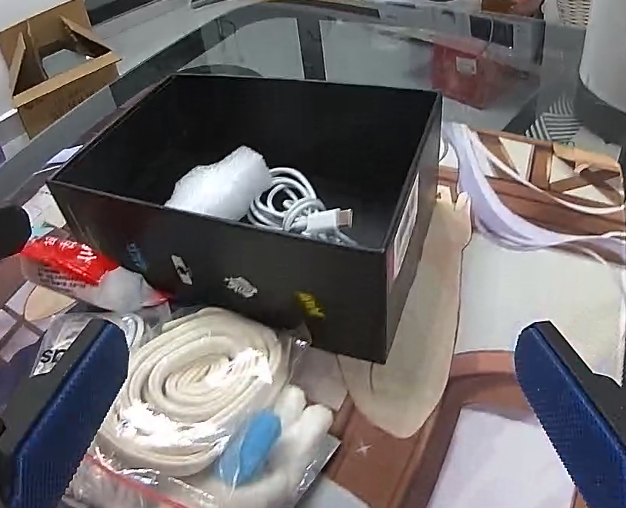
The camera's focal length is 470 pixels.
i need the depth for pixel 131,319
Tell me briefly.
That's 20.8 cm.

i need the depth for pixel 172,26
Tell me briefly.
That's 198.6 cm.

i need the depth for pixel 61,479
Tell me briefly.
That's 7.0 cm.

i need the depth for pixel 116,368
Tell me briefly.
That's 10.1 cm.

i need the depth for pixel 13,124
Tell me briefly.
That's 132.8 cm.

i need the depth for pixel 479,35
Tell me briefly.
That's 47.0 cm.

